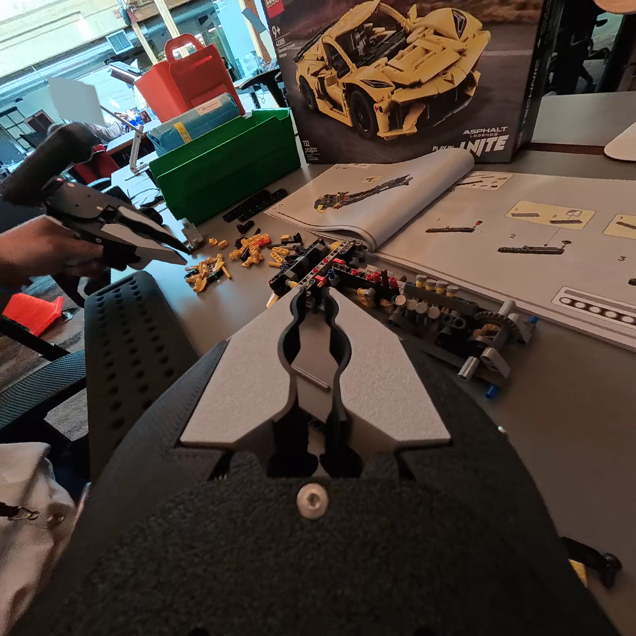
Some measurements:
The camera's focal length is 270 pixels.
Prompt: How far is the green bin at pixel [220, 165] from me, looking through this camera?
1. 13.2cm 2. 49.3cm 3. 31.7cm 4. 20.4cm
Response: 2

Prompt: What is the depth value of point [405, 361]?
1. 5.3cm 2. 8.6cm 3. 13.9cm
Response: 2

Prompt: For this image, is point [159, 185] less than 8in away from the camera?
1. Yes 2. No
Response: 2

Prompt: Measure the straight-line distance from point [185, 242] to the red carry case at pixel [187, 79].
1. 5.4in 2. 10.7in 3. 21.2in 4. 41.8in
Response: 4

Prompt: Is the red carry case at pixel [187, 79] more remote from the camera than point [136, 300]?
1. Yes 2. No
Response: 1

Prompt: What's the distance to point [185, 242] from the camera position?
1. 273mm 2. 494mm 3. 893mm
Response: 2

